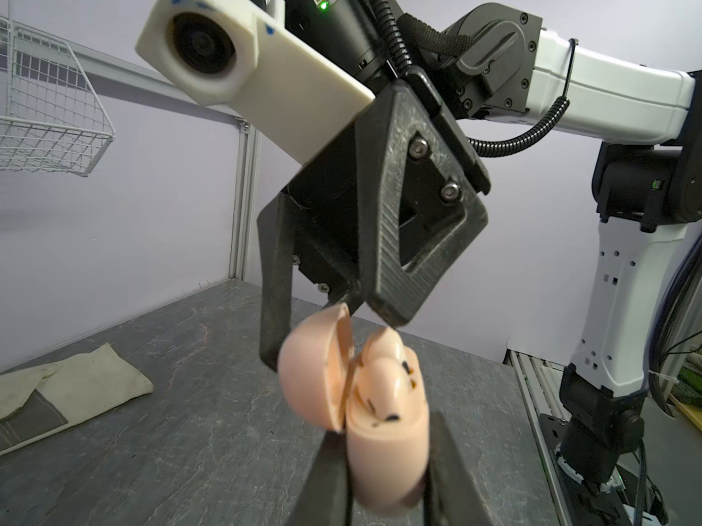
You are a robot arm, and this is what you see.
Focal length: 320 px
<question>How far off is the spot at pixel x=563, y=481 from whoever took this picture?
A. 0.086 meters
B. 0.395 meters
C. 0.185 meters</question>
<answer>B. 0.395 meters</answer>
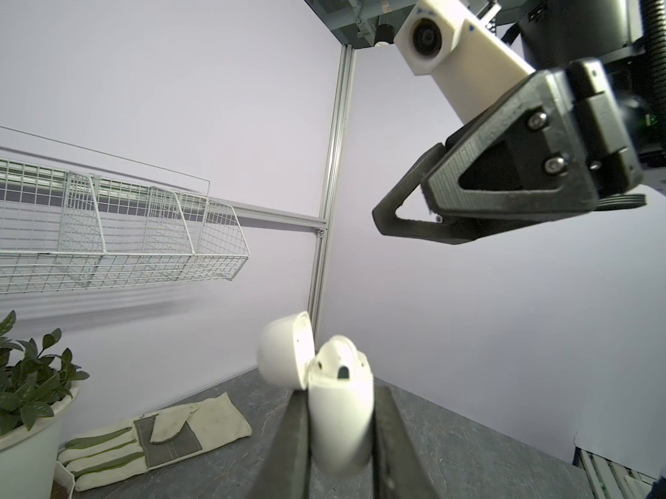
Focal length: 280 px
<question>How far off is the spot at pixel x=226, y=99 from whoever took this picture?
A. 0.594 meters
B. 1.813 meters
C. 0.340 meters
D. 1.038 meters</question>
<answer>A. 0.594 meters</answer>
